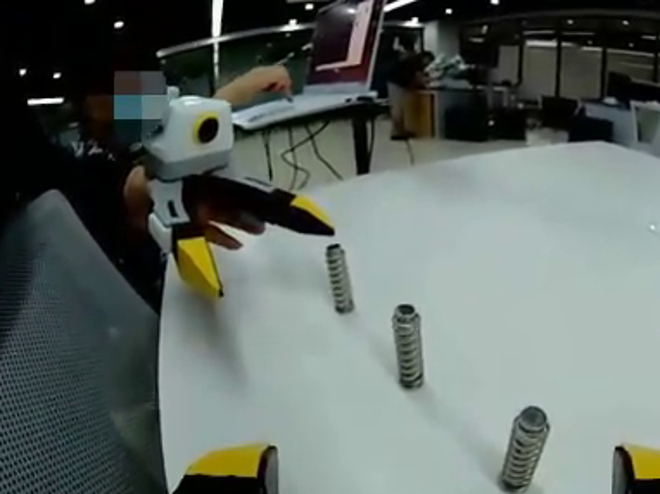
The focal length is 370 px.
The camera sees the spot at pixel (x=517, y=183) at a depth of 565 millimeters.
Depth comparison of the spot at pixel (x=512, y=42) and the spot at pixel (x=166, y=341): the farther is the spot at pixel (x=512, y=42).
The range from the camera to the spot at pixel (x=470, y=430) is 175 millimeters.
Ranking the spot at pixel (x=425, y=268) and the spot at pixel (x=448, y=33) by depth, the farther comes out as the spot at pixel (x=448, y=33).
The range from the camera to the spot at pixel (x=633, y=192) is 488 millimeters.
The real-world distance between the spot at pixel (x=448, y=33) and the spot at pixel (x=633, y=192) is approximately 5936 millimeters.
